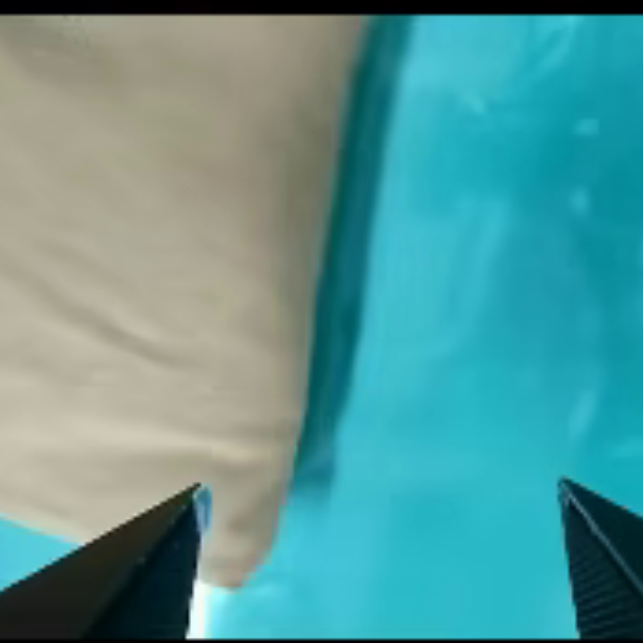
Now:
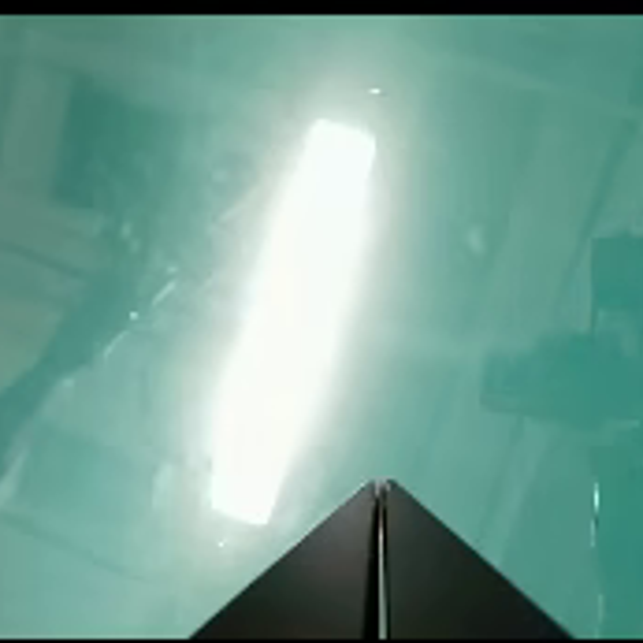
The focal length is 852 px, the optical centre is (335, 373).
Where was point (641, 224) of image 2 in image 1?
out of view
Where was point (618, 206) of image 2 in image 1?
out of view
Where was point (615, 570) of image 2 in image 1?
out of view
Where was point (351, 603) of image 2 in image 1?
on the gripper
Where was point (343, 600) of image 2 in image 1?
on the gripper
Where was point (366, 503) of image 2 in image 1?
on the gripper
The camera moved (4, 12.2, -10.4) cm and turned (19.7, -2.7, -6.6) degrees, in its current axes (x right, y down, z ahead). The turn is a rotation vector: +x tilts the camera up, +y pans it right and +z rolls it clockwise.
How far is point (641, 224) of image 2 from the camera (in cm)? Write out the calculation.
In image 1: out of view, so can't triangulate
Estimated depth ≈ 30.8 cm
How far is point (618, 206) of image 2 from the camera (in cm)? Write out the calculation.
In image 1: out of view, so can't triangulate
Estimated depth ≈ 30.9 cm
